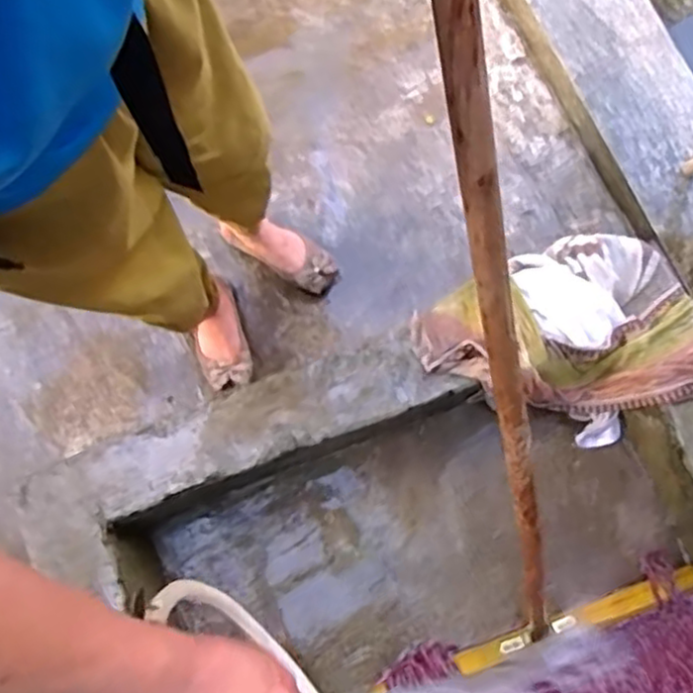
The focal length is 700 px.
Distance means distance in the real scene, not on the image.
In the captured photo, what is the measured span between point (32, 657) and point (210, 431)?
683mm

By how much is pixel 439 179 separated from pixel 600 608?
2.567ft

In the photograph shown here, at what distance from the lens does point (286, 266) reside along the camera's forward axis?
123.4 cm

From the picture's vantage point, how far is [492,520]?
1.168 m

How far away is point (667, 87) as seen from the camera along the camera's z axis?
1185 mm

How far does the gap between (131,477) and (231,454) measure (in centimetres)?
15.3

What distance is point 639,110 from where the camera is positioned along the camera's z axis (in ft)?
3.913

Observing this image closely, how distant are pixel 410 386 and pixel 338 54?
728 millimetres

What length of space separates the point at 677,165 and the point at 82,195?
0.991 metres

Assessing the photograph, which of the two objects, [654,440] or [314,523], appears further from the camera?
[314,523]

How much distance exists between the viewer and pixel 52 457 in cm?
121.7

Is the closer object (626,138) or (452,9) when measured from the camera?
(452,9)

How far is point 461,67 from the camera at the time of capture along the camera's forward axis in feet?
1.356

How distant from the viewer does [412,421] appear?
47.58 inches

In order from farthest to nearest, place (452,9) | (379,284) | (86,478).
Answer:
1. (379,284)
2. (86,478)
3. (452,9)

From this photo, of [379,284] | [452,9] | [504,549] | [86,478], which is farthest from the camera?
[379,284]

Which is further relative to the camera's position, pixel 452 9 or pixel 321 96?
pixel 321 96

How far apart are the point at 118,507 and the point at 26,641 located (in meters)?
0.697

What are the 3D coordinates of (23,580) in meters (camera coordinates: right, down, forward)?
(-0.170, 0.123, 0.373)

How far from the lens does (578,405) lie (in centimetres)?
114.8

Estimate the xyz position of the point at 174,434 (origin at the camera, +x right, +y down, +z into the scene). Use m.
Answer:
(-0.255, 0.130, 1.046)

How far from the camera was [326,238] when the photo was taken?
1.308 m

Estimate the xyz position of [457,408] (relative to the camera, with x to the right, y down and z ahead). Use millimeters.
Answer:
(192, 106, 1204)
